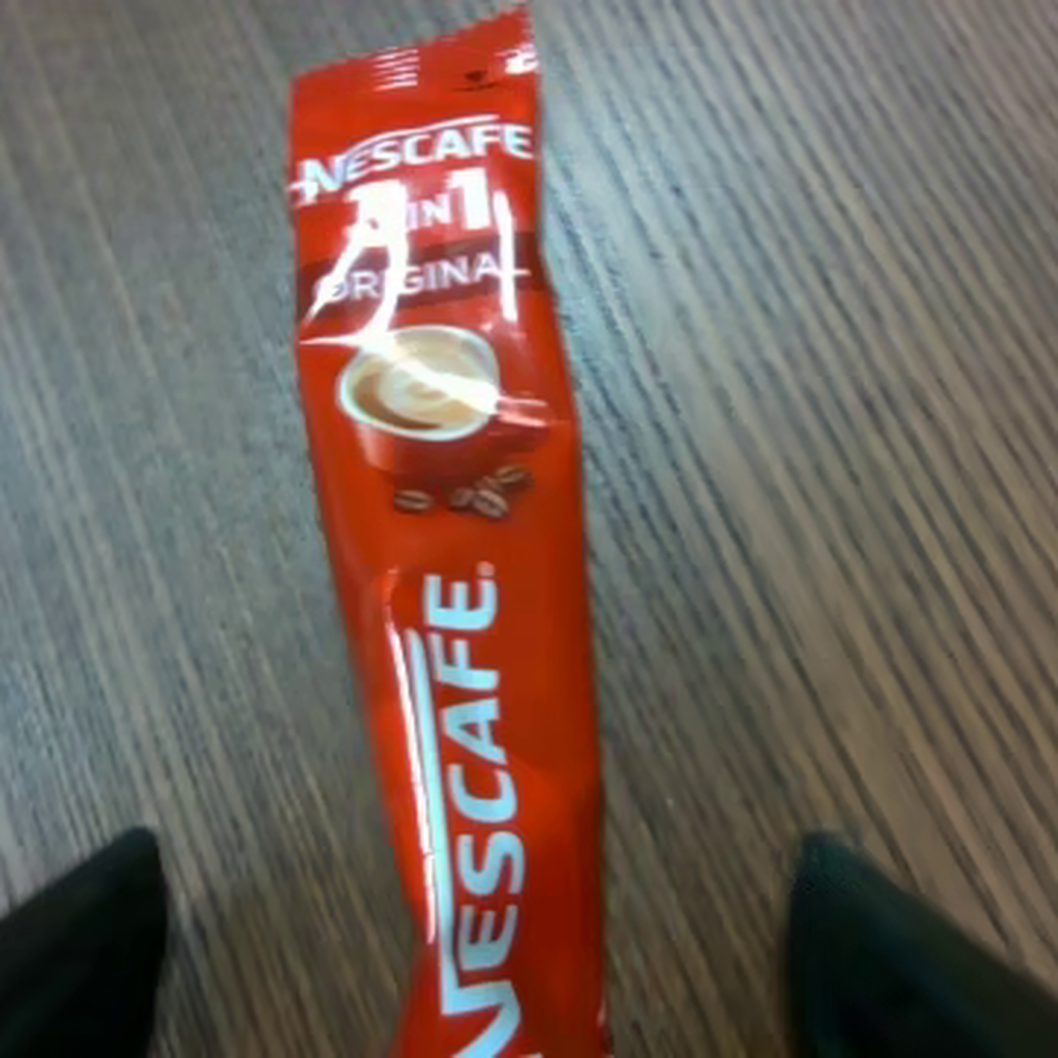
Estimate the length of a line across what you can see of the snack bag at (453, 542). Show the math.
True size ~ 2.7 cm
Edges: (333, 556), (581, 529)
Apparent size = sqrt((581 - 333)**2 + (556 - 529)**2) = 249 px
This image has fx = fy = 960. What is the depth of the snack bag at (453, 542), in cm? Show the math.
Depth = focal length * true size / apparent size = 960 * 2.7 / 249 = 10.4 cm
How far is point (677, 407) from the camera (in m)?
0.114
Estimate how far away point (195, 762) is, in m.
0.110
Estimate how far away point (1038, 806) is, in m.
0.099
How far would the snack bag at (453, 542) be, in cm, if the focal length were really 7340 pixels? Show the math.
Depth = focal length * true size / apparent size = 7340 * 2.7 / 249 = 79.6 cm
